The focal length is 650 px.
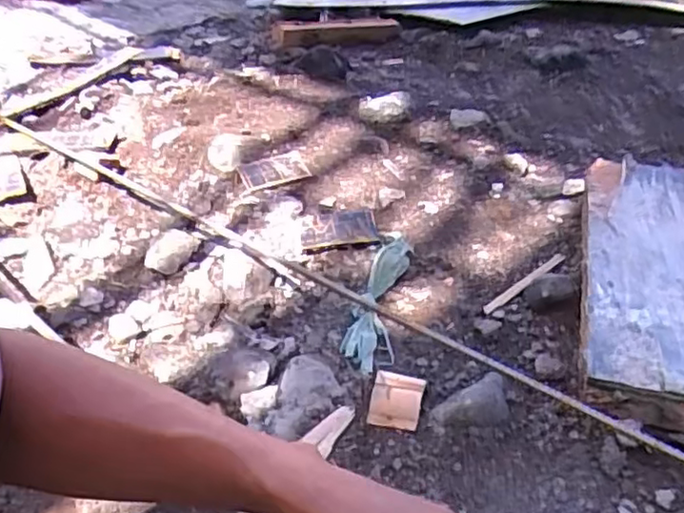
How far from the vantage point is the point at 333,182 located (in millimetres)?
1053

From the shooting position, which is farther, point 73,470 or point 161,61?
point 161,61

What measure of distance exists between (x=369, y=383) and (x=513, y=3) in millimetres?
1300

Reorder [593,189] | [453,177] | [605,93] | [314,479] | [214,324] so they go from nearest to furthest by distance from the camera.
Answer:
[314,479]
[214,324]
[593,189]
[453,177]
[605,93]

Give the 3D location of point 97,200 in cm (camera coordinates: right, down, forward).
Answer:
(-38.4, -8.8, 102.3)

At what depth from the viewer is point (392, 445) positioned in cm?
68.6

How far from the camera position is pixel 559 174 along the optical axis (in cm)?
108.2

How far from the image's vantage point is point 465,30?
1491 millimetres

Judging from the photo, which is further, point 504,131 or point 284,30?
point 284,30

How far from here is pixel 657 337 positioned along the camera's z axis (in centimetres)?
70.4

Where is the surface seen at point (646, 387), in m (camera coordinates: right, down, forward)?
(0.306, 0.132, 0.655)

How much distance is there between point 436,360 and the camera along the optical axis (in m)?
0.784

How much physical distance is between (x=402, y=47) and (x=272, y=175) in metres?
0.610

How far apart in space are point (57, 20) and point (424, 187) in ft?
3.585

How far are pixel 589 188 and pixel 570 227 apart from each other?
72 mm

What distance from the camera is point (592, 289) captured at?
0.764m

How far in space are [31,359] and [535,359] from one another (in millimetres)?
577

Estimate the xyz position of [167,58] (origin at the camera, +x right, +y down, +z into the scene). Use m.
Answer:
(-0.387, -0.437, 1.440)

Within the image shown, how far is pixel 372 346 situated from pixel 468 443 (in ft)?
0.576

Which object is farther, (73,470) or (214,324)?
(214,324)

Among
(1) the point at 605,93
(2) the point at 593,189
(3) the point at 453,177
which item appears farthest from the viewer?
(1) the point at 605,93

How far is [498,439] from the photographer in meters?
0.682

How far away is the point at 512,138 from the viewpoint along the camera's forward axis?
117.2 cm
